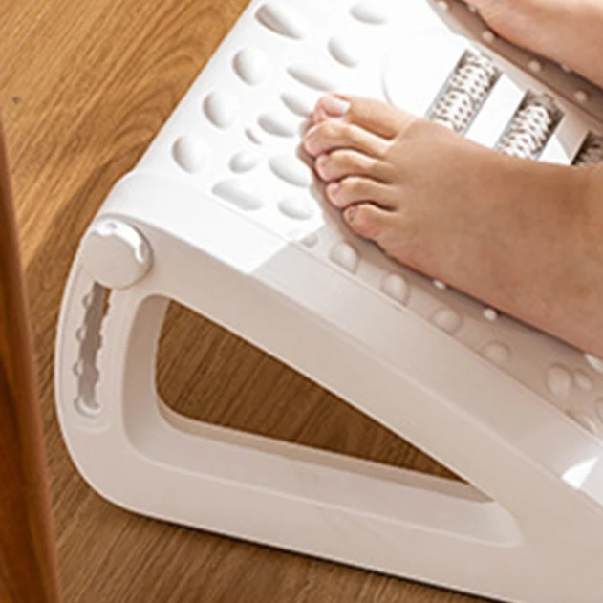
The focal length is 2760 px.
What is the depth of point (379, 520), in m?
1.520
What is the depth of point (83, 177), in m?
1.708
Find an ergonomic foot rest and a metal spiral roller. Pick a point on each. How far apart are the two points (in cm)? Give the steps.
Ergonomic foot rest: at (372, 309), depth ~ 145.2 cm
Metal spiral roller: at (464, 91), depth ~ 155.9 cm
Offset across the image ~ 12.9 cm
Depth offset = 155.9 - 145.2 = 10.7 cm
Distance = sqrt(offset across the image**2 + depth offset**2) = sqrt(12.9**2 + 10.7**2) = 16.8 cm
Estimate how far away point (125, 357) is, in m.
1.480
